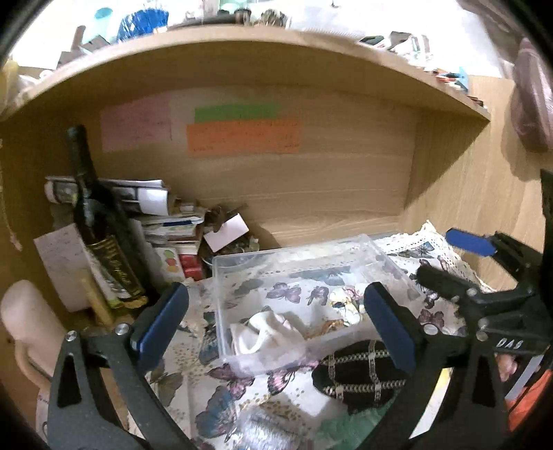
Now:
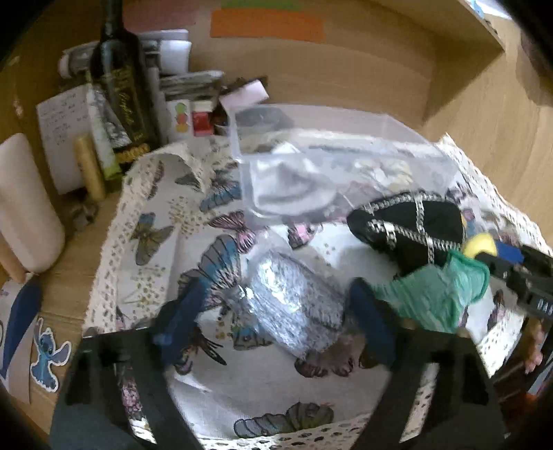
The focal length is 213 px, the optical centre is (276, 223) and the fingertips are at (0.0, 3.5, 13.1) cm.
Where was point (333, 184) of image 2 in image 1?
[304, 339]
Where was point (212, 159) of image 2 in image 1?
[202, 307]
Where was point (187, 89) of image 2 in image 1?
[171, 238]
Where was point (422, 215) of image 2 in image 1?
[374, 368]
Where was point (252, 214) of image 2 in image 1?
[240, 370]
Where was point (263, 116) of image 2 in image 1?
[245, 258]
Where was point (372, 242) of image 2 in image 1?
[328, 395]
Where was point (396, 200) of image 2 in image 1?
[353, 357]
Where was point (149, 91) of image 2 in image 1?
[135, 241]
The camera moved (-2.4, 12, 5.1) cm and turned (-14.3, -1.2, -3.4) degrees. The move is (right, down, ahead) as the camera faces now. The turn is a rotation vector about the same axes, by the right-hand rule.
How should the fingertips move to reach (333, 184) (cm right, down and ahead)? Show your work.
Match in image 1: (304, 339)
Lens distortion: too large to triangulate
Depth by eye ≈ 17.5 cm
Right of the camera ≈ 4.8 cm
Down from the camera ≈ -3.3 cm
From the fingertips = (right, down, depth) − fingertips = (4.8, -3.3, 17.5) − (0.0, 3.5, 13.1) = (4.8, -6.8, 4.4) cm
Between the fingers? no
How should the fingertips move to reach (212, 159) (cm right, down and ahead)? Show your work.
Match in image 1: (202, 307)
Lens distortion: too large to triangulate
Depth by eye ≈ 24.8 cm
Right of the camera ≈ -8.0 cm
Down from the camera ≈ -8.0 cm
From the fingertips = (right, down, depth) − fingertips = (-8.0, -8.0, 24.8) − (0.0, 3.5, 13.1) = (-8.0, -11.5, 11.7) cm
Between the fingers? no
